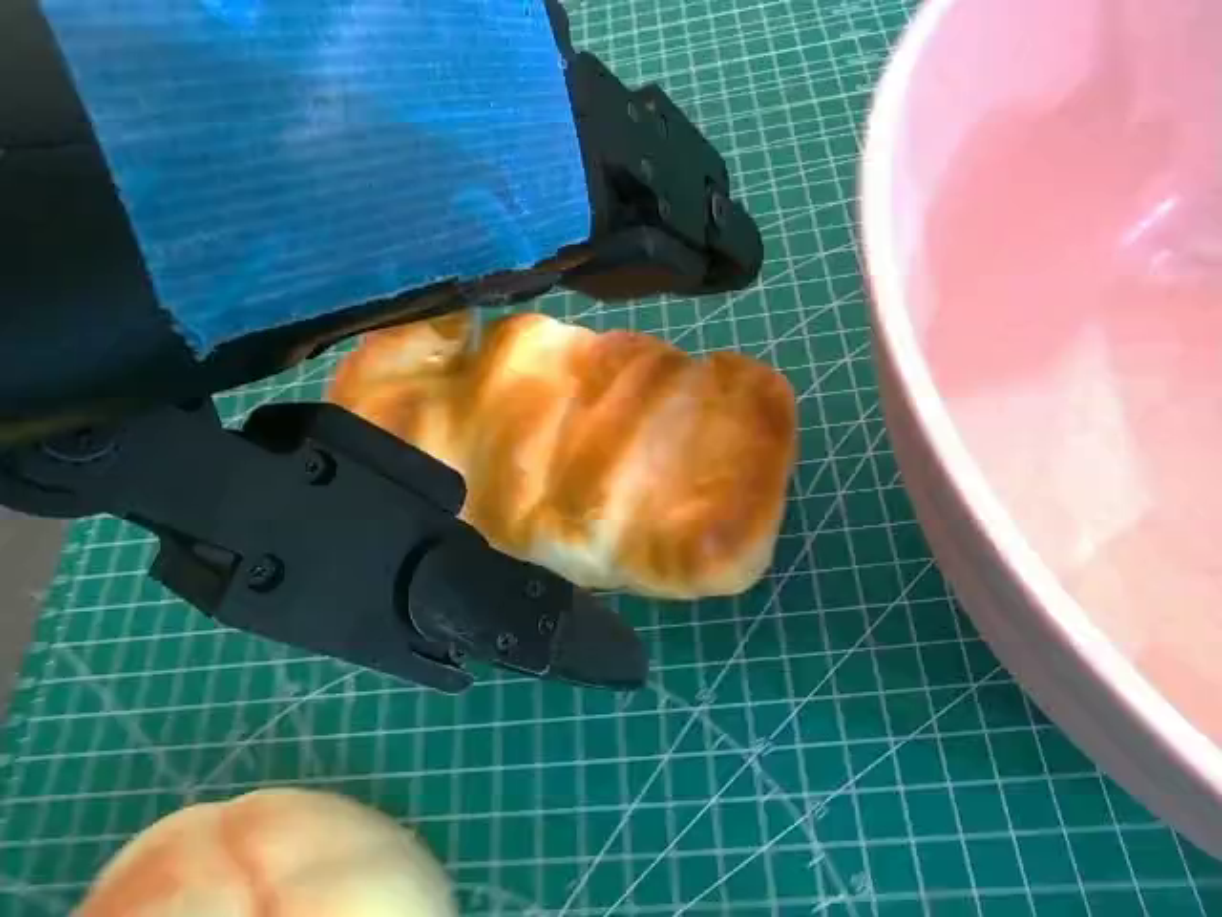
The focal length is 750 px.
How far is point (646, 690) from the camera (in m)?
0.173
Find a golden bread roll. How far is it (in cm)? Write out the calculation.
Location: (270, 851)
Edge pixels: (119, 853), (430, 853)
Size in pixels = 430 - 119 = 311 px
True size ~ 5.9 cm
Distance from the camera = focal length * true size / size in pixels = 750 * 5.9 / 311 = 14.2 cm
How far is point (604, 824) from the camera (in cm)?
16.1
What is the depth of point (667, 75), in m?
0.275
